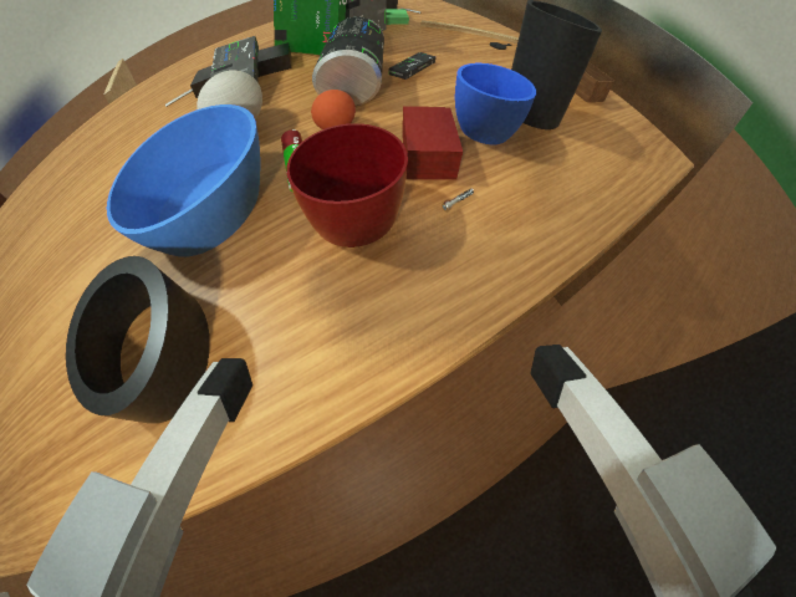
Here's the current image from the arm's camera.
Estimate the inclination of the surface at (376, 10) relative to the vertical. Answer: 0°
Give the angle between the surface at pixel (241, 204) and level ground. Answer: 73°
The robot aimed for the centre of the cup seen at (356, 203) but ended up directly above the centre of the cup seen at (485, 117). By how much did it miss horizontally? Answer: 0.158 m
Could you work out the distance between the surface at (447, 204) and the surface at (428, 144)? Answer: 0.047 m
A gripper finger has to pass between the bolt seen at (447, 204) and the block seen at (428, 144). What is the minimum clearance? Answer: 0.015 m
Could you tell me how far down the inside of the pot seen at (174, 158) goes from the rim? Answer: 0.054 m
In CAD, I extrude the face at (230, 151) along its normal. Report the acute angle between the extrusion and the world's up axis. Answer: 70°
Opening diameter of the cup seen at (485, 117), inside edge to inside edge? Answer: 0.062 m
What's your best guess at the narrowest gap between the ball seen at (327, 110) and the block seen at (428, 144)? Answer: 0.043 m
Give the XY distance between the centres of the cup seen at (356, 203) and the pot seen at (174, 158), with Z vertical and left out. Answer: 0.133 m
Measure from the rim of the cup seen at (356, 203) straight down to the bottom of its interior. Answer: 0.050 m
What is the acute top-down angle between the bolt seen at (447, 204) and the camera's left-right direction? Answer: 39°
